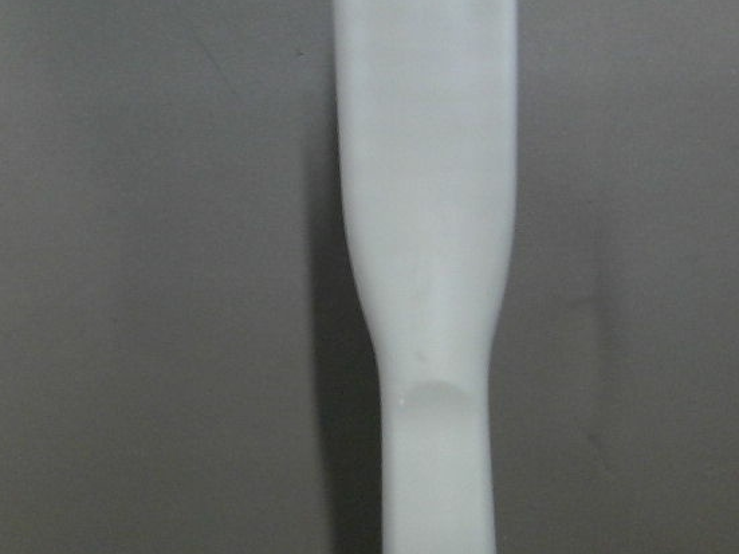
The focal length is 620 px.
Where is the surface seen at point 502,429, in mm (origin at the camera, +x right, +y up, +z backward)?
(55, -64, -256)

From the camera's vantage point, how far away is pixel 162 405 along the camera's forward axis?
0.257 metres

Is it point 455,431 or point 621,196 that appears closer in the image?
point 455,431

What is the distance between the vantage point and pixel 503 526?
258 mm

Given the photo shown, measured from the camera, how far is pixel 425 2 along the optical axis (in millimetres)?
146

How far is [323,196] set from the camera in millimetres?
253

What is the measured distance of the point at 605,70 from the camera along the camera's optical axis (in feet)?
0.817

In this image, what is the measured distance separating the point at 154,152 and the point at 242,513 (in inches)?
6.02

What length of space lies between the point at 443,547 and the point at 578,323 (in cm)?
14.3

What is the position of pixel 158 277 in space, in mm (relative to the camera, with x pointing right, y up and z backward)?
(-86, 0, -255)

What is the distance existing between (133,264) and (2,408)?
0.082m

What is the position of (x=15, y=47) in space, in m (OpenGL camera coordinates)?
(-0.142, 0.092, -0.251)

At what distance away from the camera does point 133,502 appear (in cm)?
25.9

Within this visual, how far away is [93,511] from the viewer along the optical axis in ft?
0.852

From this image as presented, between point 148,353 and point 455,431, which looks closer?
point 455,431

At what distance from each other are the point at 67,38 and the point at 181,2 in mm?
48

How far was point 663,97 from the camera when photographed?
0.819 feet

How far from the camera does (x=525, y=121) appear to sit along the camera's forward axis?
0.250 metres

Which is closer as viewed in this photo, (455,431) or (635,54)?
(455,431)

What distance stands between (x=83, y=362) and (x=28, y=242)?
0.177ft

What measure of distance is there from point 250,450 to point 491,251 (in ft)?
0.511
